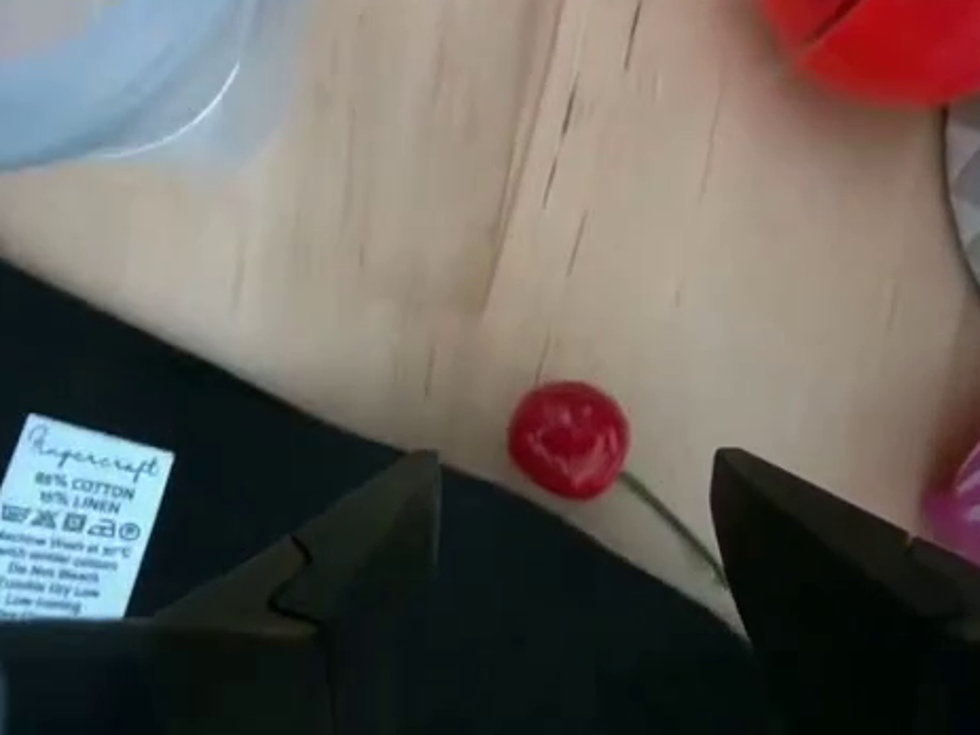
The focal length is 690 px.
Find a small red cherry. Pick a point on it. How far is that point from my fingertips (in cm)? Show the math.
Where the fingertips would meet: at (588, 480), depth ≈ 10.9 cm
Small red cherry: at (570, 439), depth ≈ 13.4 cm
Forward = object depth - fingertip depth = 13.4 - 10.9 = 2.5 cm
Right of the fingertips ≈ -0.1 cm
Down from the fingertips ≈ -0.4 cm
Total distance = √(forward² + right² + down²) = √(2.5² + (-0.1)² + (-0.4)²) = 2.5 cm
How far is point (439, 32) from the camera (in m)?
0.141
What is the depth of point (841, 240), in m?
0.157
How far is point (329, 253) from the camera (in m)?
0.140
